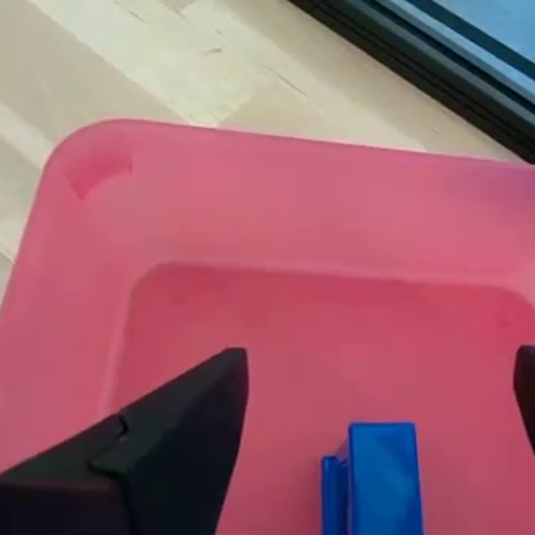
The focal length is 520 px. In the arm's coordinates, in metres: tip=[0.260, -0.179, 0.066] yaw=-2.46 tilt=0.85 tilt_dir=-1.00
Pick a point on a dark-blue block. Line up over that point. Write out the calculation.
Dark-blue block: pixel (375, 491)
Going straight down, the gripper lands at: (338, 441)
Offset right in the picture ≈ 0.000 m
Offset up in the picture ≈ -0.023 m
Picture right, in the arm's axes = (cos(yaw), sin(yaw)) = (cos(-2.46), sin(-2.46)) = (-0.777, -0.630)
Picture up, in the arm's axes = (-sin(yaw), cos(yaw)) = (0.630, -0.777)
Move = offset right * picture right + offset up * picture up = 0.000 * (-0.777, -0.630) + (-0.023) * (0.630, -0.777) = (-0.014, 0.018) m
New position = tip + move = (0.260, -0.179) + (-0.014, 0.018) = (0.246, -0.161) m
Distance to move = sqrt((-0.014)^2 + 0.018^2) = 0.023 m
Lined up before moving (within 0.02 m)? 0.023 >= 0.02, so no
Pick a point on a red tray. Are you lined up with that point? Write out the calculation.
Red tray: pixel (358, 206)
Going straight down, the gripper lands at: (338, 441)
Offset right in the picture ≈ 0.001 m
Offset up in the picture ≈ 0.069 m
Picture right, in the arm's axes = (cos(yaw), sin(yaw)) = (cos(-2.46), sin(-2.46)) = (-0.777, -0.630)
Picture up, in the arm's axes = (-sin(yaw), cos(yaw)) = (0.630, -0.777)
Move = offset right * picture right + offset up * picture up = 0.001 * (-0.777, -0.630) + 0.069 * (0.630, -0.777) = (0.043, -0.054) m
New position = tip + move = (0.260, -0.179) + (0.043, -0.054) = (0.303, -0.233) m
Distance to move = sqrt(0.043^2 + (-0.054)^2) = 0.069 m
Lined up (within 0.02 m)? 0.069 >= 0.02, so no
